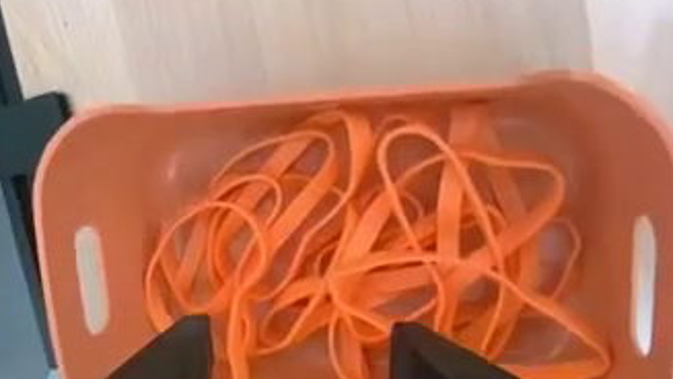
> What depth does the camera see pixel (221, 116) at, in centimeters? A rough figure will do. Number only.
19
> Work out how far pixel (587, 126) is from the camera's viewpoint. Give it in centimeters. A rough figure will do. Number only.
18
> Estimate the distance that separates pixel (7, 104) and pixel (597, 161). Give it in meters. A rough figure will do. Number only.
0.20
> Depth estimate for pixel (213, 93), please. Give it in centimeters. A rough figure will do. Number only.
22
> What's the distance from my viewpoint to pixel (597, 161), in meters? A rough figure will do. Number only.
0.19
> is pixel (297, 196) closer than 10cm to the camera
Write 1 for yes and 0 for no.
0
